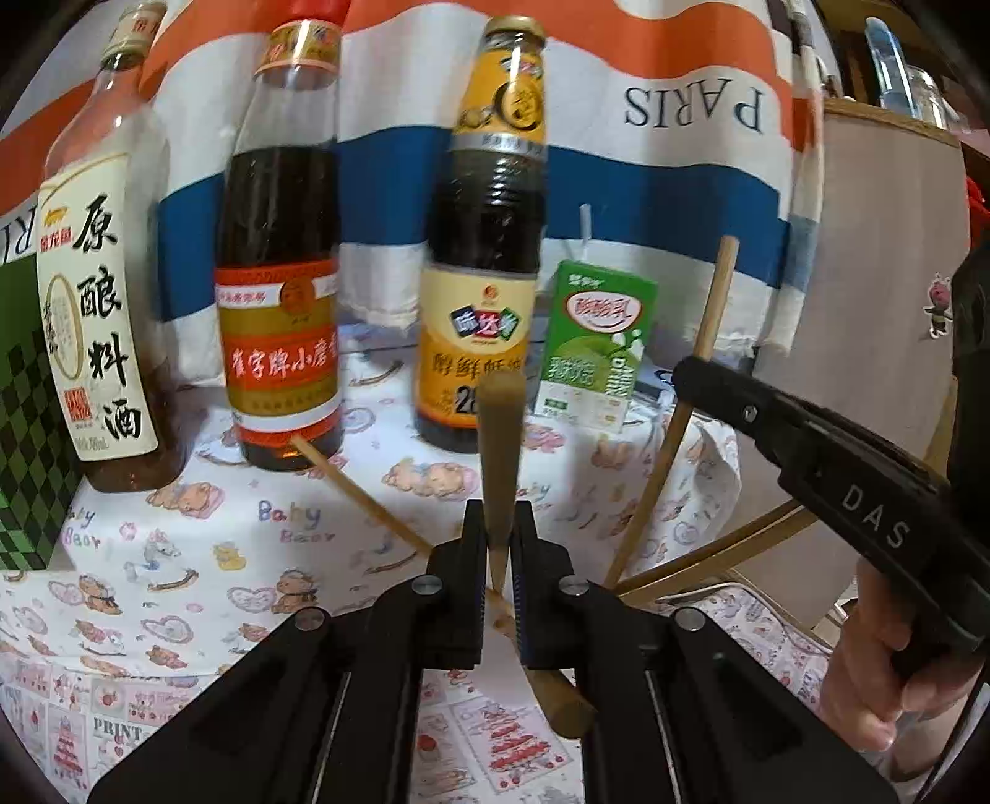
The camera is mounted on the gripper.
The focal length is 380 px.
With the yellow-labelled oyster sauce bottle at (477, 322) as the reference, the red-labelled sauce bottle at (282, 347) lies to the left in the picture.
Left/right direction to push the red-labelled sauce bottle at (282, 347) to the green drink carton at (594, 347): right.
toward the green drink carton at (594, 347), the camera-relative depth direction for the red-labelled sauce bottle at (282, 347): farther
